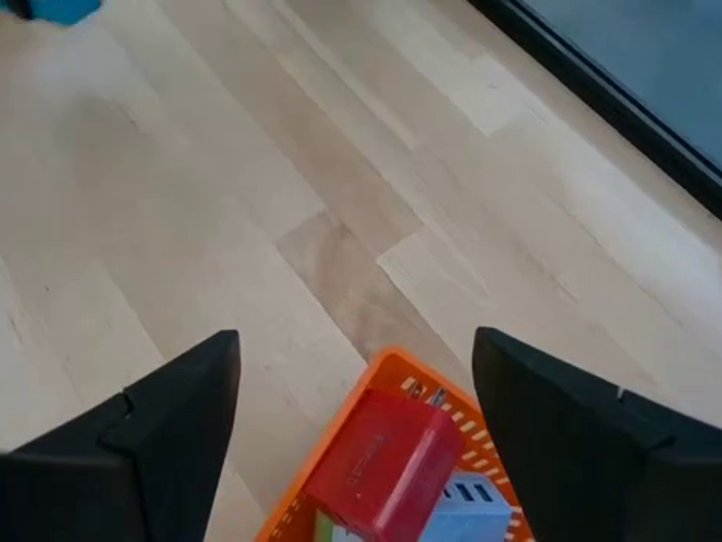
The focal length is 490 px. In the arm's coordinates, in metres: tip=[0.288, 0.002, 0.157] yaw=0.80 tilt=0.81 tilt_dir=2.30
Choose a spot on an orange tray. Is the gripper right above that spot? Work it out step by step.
Orange tray: pixel (396, 383)
Going straight down, the gripper lands at: (309, 442)
Error right in the image ≈ 0.039 m
Error up in the image ≈ 0.024 m
Image right, in the arm's axes = (cos(yaw), sin(yaw)) = (cos(0.80), sin(0.80)) = (0.697, 0.717)
Image up, in the arm's axes = (-sin(yaw), cos(yaw)) = (-0.717, 0.697)
Move = error right × image right + error up × image up = 0.039 × (0.697, 0.717) + 0.024 × (-0.717, 0.697) = (0.010, 0.045) m
Target = tip + move = (0.288, 0.002) + (0.010, 0.045) = (0.298, 0.047) m
Length of the move = √(0.010² + 0.045²) = 0.046 m
Lined up (within 0.02 m)? 0.046 ≥ 0.02, so no
